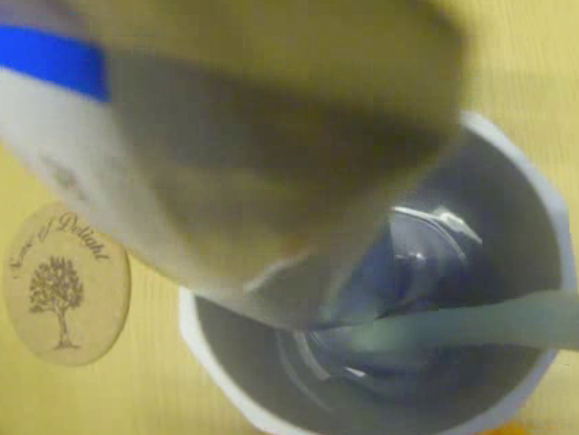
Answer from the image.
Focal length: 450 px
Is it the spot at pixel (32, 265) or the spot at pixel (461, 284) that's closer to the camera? The spot at pixel (461, 284).
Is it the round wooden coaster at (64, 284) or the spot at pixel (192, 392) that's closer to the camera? The spot at pixel (192, 392).
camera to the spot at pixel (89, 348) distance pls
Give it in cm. 16.8 centimeters.
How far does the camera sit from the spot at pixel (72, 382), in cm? 16.6 centimeters.
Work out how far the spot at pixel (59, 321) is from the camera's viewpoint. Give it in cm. 17.6 centimeters.
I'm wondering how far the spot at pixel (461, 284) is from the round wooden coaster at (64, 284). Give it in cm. 16.7 centimeters.
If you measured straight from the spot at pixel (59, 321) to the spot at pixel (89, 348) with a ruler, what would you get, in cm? 2.3 centimeters.
